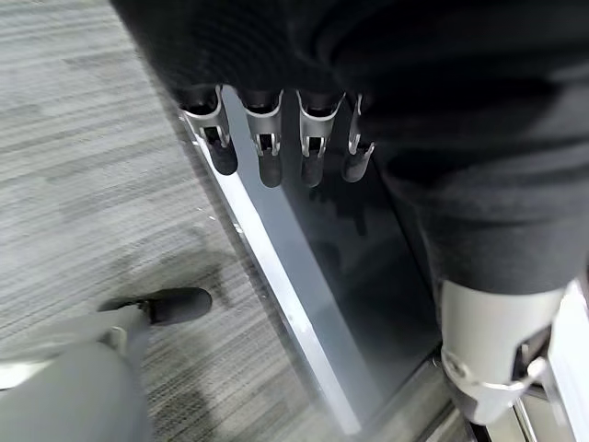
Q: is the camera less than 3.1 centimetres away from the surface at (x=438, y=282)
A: nope
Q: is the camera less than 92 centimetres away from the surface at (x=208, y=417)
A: yep
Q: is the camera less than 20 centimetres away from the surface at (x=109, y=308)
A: nope
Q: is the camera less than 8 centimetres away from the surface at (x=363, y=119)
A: yep
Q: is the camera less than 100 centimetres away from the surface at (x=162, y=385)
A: yep
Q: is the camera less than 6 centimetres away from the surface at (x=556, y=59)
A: yep
